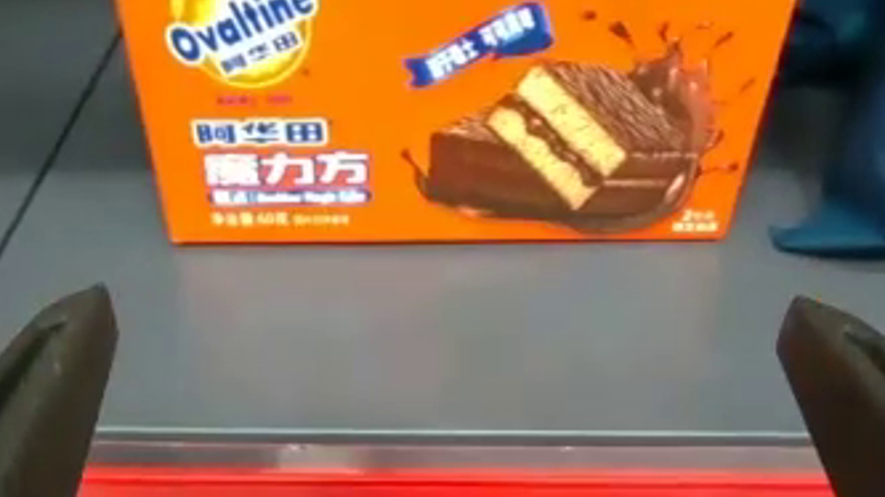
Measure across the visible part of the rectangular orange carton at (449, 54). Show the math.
True size ~ 17.7 cm
Edge pixels: (128, 54), (777, 54)
Size in the image = 777 - 128 = 649 px
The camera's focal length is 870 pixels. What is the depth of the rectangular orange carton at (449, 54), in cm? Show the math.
Distance from the camera = focal length * true size / size in the image = 870 * 17.7 / 649 = 23.7 cm
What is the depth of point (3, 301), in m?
0.263
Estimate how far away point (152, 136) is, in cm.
25.5
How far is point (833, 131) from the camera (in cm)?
32.5
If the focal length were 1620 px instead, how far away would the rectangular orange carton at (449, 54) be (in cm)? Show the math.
Distance from the camera = focal length * true size / size in the image = 1620 * 17.7 / 649 = 44.2 cm
